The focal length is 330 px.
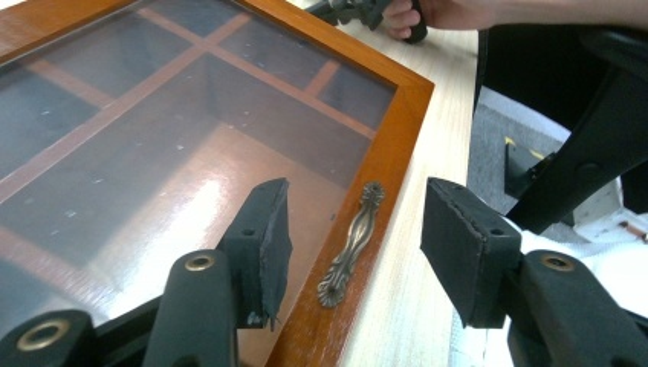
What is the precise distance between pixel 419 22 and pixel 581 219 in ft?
4.67

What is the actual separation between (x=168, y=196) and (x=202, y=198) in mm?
16

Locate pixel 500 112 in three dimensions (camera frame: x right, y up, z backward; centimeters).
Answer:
(91.8, 37.2, -172.0)

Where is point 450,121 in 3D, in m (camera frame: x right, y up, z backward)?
(0.117, 0.058, -0.309)

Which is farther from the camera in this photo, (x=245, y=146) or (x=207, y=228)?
(x=245, y=146)

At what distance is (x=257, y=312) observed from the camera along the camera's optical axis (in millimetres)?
75

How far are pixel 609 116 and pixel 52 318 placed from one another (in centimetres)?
48.1

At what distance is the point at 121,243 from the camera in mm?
136

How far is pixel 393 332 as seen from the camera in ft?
0.60

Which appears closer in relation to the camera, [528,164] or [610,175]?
[610,175]

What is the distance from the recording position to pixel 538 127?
1.73 meters

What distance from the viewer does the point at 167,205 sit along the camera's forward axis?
161 mm

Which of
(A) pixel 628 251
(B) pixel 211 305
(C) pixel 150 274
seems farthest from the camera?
(A) pixel 628 251

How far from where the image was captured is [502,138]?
5.232ft

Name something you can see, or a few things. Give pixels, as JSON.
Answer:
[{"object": "glass lid", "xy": [144, 146]}, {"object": "small brass handle", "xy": [352, 243]}]

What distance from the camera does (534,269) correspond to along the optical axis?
0.07 metres

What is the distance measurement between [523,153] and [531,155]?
1.64 inches

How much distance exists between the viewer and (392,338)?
0.18 metres
